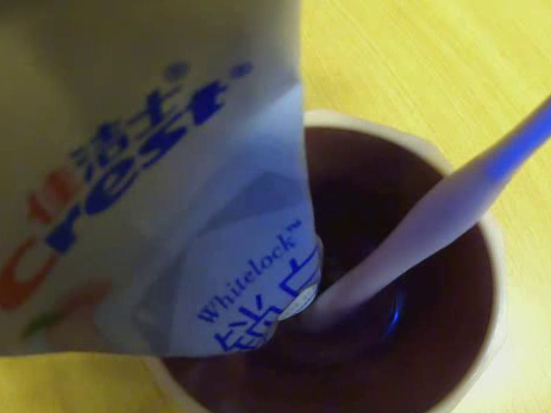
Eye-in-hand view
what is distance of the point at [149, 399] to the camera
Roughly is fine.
Approximately 0.18 m.
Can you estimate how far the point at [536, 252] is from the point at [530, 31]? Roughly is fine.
Approximately 0.22 m.
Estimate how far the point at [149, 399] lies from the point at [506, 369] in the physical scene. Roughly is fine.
Approximately 0.21 m.
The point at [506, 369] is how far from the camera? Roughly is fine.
Approximately 0.17 m.
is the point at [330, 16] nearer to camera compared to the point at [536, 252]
No.
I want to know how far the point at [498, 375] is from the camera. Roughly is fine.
Approximately 0.17 m.
